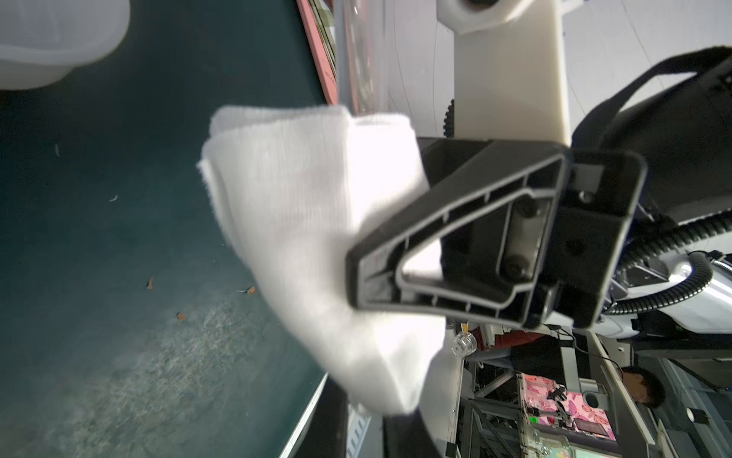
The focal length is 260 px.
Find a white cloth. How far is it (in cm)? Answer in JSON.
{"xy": [309, 175], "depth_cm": 5.4}
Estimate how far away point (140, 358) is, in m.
0.174
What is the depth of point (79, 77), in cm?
16.3
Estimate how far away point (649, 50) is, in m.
0.403
